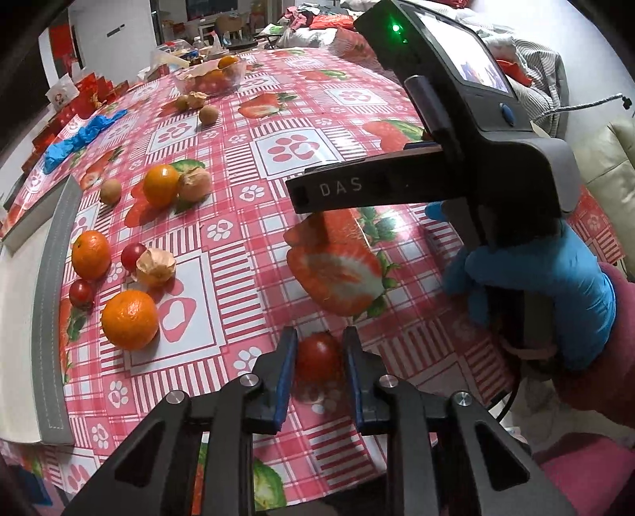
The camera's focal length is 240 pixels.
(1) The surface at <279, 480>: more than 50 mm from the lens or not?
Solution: Yes
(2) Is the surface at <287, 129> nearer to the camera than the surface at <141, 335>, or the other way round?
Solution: surface at <141, 335>
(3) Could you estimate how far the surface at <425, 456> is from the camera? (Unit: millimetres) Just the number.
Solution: 42
